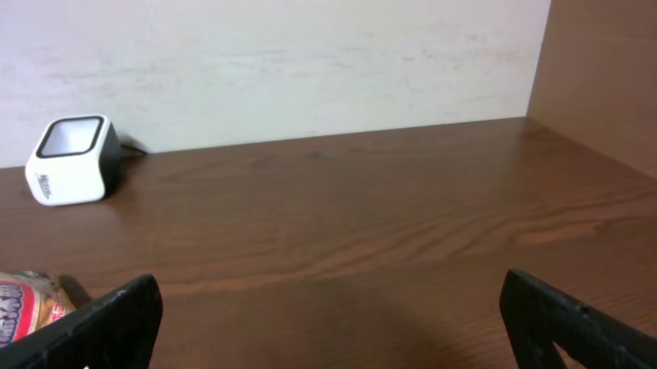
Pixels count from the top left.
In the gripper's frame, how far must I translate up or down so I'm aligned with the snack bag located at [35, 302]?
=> 11.3cm down
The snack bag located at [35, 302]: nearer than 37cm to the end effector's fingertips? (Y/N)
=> Y
